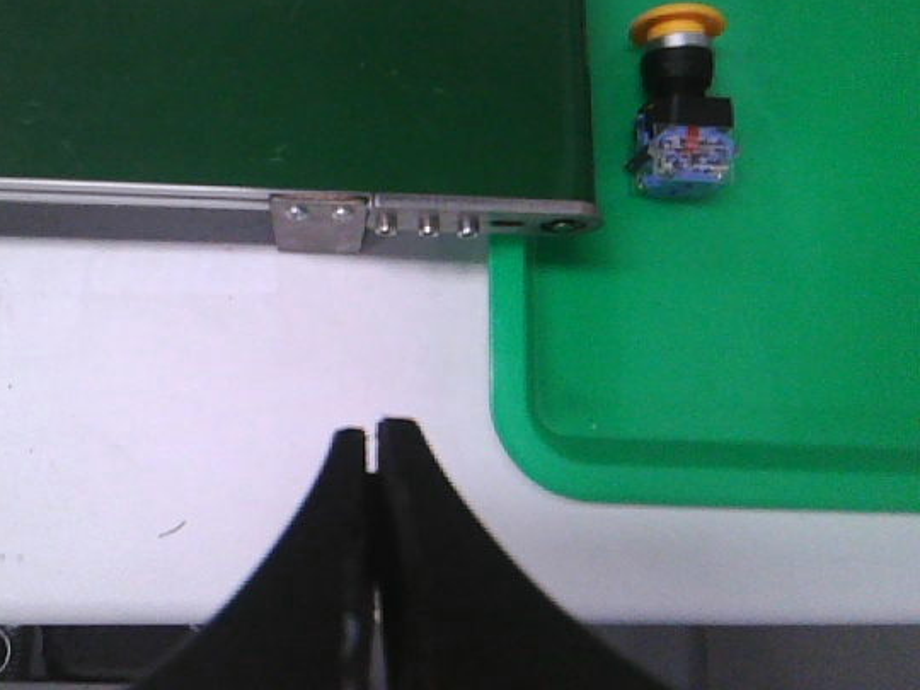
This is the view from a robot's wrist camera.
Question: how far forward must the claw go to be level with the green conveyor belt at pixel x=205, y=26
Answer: 200 mm

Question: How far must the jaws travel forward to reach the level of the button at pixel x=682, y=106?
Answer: 238 mm

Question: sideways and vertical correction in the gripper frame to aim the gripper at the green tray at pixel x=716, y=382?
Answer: 134 mm to the right; 93 mm down

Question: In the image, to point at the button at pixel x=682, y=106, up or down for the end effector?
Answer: up

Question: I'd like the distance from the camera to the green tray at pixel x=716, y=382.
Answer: 337 mm

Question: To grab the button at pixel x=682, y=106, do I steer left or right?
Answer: right

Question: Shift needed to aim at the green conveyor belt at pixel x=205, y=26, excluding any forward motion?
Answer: 61 mm to the left; 45 mm up

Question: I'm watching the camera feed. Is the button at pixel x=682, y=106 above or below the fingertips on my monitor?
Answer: above

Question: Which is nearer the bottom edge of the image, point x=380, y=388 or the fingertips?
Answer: the fingertips

